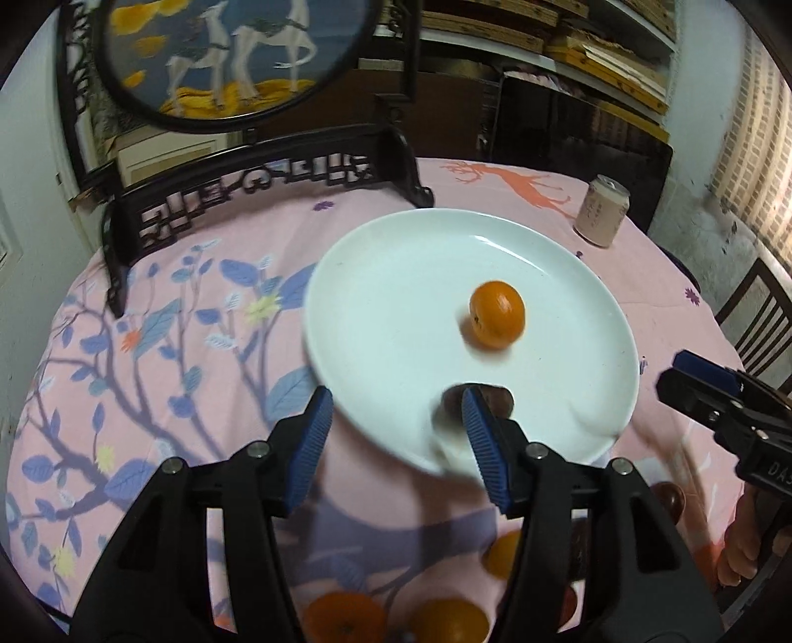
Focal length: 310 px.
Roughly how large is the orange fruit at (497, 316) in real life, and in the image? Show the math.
Physical size: about 4.5 cm
Edge pixels: (491, 281), (504, 347)
Size in the image = sqrt((504 - 491)^2 + (347 - 281)^2) = 67 px
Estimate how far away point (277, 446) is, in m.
0.08
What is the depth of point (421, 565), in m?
0.12
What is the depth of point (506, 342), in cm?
19.3
